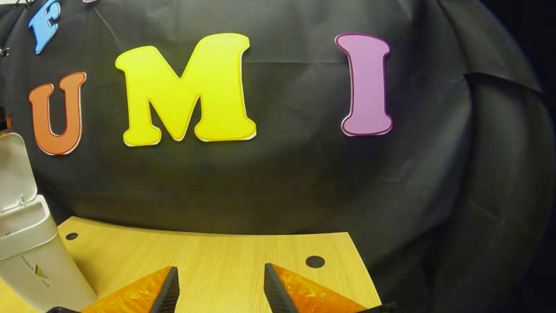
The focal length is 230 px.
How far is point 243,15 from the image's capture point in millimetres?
450

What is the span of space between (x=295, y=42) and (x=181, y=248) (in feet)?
2.28

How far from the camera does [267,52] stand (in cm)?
46.8

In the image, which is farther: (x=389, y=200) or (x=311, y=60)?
(x=389, y=200)

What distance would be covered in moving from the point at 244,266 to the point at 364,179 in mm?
414

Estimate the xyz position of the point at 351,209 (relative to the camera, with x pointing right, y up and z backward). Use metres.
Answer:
(0.226, -0.171, -0.626)

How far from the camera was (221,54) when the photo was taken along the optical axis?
0.46 meters

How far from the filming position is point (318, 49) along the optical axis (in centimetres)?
47.1

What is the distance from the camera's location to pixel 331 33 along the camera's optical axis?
18.29 inches

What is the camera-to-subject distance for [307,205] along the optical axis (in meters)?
0.61

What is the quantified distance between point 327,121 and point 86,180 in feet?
2.41

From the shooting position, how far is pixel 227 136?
1.696ft

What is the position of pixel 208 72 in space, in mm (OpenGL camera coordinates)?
(-149, 226, -469)

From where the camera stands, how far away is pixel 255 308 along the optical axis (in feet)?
1.24

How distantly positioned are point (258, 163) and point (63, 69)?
0.69 metres

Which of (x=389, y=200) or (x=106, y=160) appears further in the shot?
(x=389, y=200)

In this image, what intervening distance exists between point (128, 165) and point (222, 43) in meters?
0.45

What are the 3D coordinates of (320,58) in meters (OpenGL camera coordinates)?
(0.112, 0.259, -0.476)

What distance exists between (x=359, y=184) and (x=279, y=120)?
0.29 metres

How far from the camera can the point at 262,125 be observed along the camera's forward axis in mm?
516
